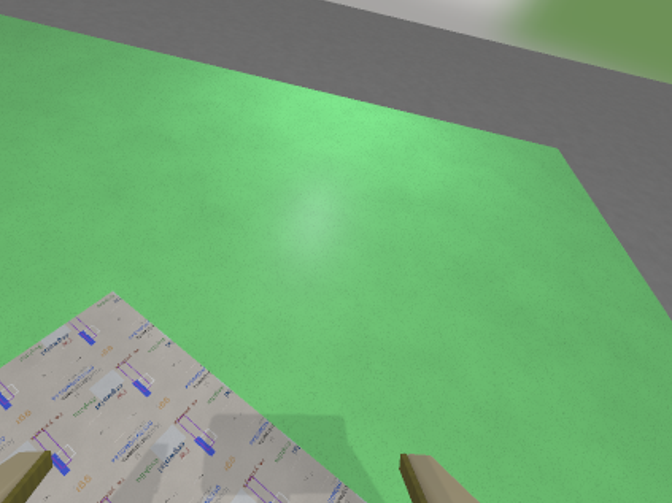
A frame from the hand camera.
In camera coordinates, the spot at (218, 64) has a depth of 2.229 metres.
In camera coordinates, the spot at (62, 235) has a depth of 0.280 metres.
The image puts the spot at (299, 297) at a depth of 0.303 metres.
From the look of it, the spot at (493, 257) is 0.402 metres from the camera.
The spot at (669, 338) has a depth from the camera of 0.384 metres.
